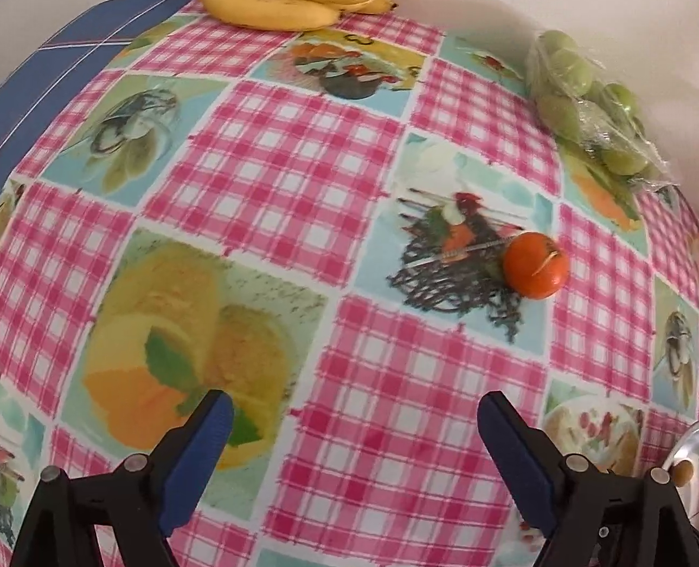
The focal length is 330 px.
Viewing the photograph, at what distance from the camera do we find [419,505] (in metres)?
0.129

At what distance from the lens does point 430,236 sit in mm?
178

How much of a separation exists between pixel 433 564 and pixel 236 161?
244 millimetres

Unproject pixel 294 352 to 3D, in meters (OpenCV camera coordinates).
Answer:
(-0.025, 0.031, 0.147)

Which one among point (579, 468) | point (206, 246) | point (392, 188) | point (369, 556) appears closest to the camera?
point (579, 468)

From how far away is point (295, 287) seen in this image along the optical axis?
0.157 metres

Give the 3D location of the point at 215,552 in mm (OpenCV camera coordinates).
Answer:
(-63, 123, 107)

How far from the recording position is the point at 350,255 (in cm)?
16.7

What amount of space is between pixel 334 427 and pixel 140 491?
0.311 feet

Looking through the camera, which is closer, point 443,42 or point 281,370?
point 281,370

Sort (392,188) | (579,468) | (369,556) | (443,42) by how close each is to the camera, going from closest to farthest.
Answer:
(579,468) < (369,556) < (392,188) < (443,42)

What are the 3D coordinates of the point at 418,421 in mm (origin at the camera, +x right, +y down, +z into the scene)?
(32, 64, 144)

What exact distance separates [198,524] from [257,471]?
0.138 feet

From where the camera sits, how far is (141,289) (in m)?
0.145

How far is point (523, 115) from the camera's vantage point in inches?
9.51

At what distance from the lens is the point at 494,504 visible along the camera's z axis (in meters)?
0.132

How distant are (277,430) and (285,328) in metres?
0.047

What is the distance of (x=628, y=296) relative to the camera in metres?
0.190

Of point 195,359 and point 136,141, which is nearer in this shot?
point 195,359

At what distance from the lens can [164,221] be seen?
0.520 ft

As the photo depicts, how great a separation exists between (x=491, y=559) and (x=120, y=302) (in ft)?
0.783

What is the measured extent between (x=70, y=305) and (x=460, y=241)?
223 mm

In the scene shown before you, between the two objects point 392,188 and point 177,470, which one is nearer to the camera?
point 177,470
